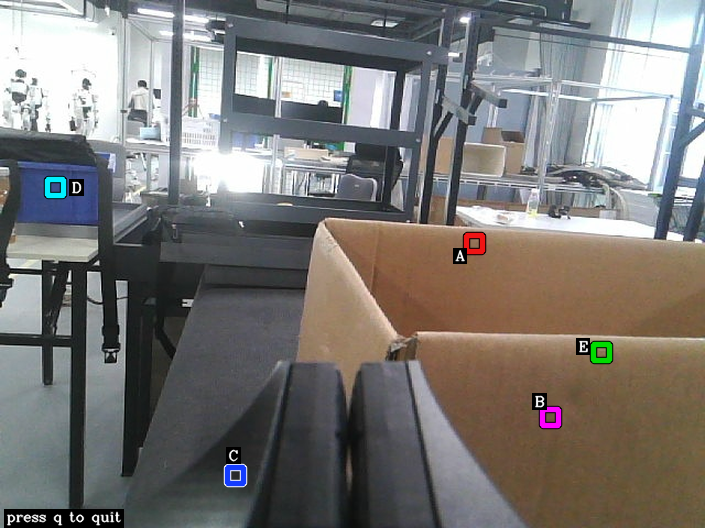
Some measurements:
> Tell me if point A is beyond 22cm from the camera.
yes
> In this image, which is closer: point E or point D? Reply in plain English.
The nearer one is point E.
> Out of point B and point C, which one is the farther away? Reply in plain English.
I think point B.
